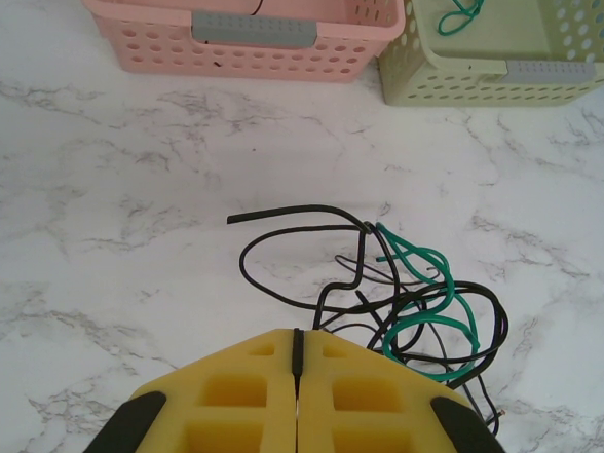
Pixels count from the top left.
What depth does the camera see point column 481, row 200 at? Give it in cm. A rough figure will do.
Estimated at 36 centimeters.
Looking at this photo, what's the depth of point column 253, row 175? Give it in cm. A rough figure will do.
Estimated at 32 centimeters.
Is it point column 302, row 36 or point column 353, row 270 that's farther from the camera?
Point column 353, row 270.
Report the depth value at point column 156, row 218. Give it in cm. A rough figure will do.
Approximately 30 centimeters.
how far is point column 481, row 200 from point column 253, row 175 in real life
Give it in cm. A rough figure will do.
Roughly 20 centimeters.
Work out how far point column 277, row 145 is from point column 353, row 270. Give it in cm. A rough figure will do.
roughly 12 centimeters
